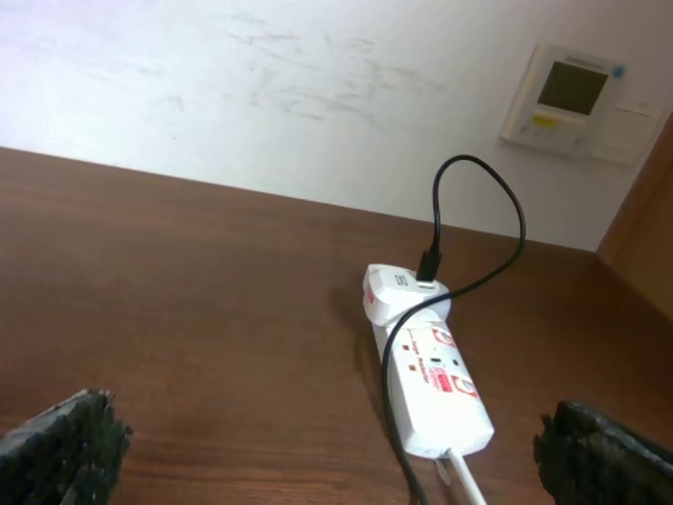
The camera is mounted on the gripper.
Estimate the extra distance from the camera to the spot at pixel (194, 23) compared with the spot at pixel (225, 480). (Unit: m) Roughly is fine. 0.25 m
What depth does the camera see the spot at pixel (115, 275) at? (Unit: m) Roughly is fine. 0.39 m
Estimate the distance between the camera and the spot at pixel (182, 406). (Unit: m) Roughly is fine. 0.29 m
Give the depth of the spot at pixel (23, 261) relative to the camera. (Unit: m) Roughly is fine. 0.38 m
